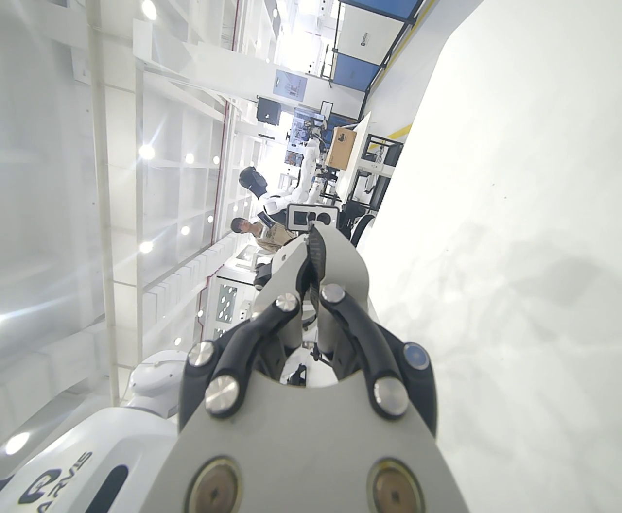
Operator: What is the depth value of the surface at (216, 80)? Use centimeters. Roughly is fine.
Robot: ~349 cm
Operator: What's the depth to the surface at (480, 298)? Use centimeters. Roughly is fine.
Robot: ~23 cm
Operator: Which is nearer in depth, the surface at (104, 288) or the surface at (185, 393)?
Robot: the surface at (185, 393)
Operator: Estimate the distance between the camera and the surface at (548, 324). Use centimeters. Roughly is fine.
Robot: ~17 cm
